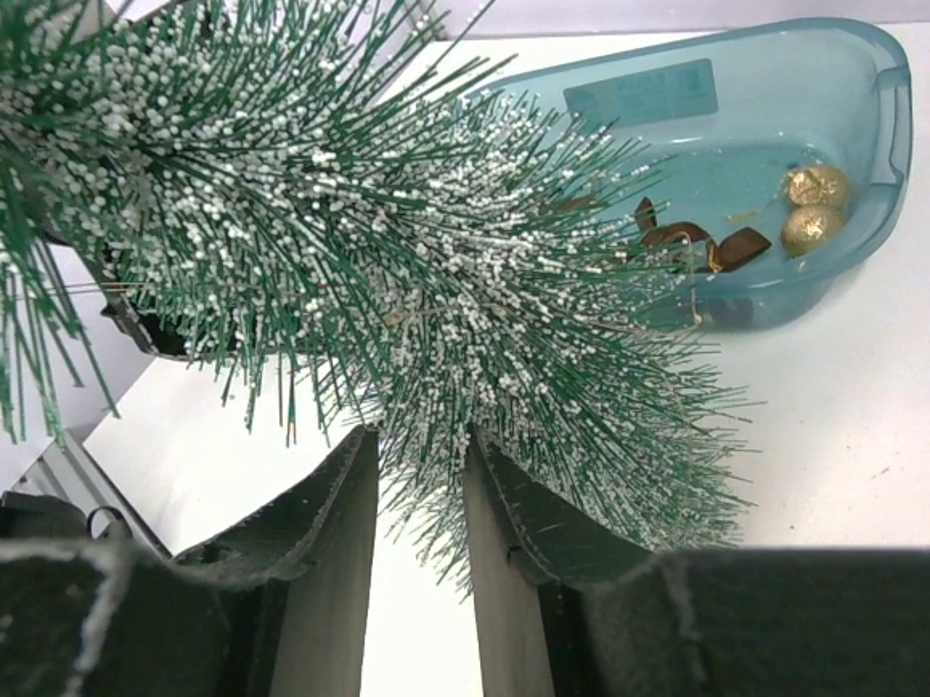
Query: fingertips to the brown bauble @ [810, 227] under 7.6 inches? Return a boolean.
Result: false
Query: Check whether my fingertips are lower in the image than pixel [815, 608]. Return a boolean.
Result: false
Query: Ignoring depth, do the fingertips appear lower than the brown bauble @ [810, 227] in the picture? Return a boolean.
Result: true
